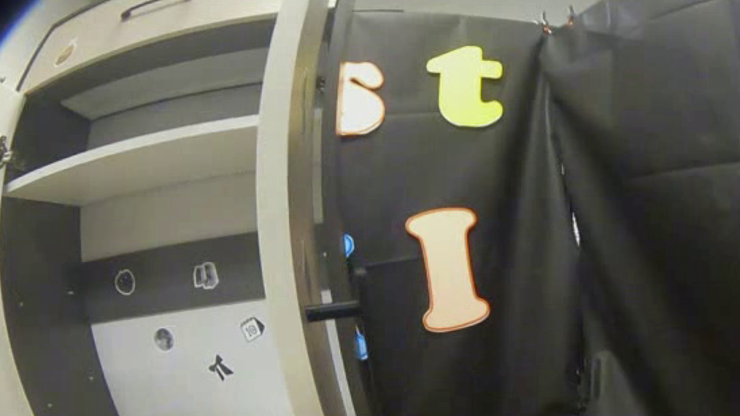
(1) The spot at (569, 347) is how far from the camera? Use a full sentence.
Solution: The distance between the camera and the spot at (569, 347) comes out to 908 mm.
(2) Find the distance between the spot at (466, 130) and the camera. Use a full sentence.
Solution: The spot at (466, 130) sits 1074 mm from the camera.
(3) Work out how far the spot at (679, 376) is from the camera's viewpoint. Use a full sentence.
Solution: The depth of the spot at (679, 376) is 593 mm.
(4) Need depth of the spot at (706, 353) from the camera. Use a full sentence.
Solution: Along the camera's viewing axis, the spot at (706, 353) is 536 mm out.
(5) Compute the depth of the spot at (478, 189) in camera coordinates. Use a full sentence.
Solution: The camera sees the spot at (478, 189) at a depth of 1041 mm.
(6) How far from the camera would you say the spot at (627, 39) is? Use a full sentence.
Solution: From the lens, the spot at (627, 39) is about 784 mm away.
